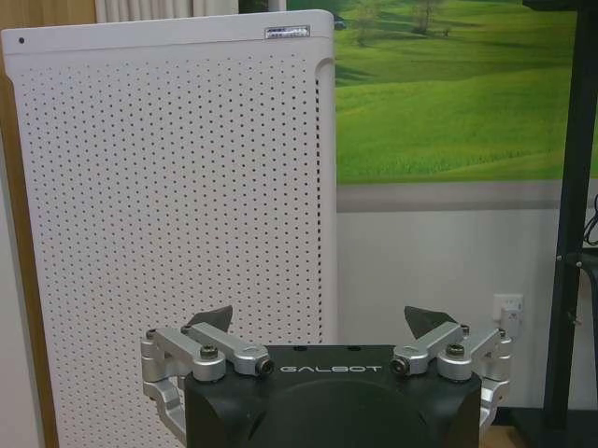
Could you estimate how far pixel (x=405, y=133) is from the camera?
105.3 cm

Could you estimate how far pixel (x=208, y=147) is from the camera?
59.5 cm

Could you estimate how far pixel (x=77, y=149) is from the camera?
61.8 cm

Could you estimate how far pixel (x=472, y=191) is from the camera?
105.8 cm

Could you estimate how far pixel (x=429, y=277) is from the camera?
110.9 cm

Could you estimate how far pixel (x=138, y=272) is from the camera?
64.1 cm

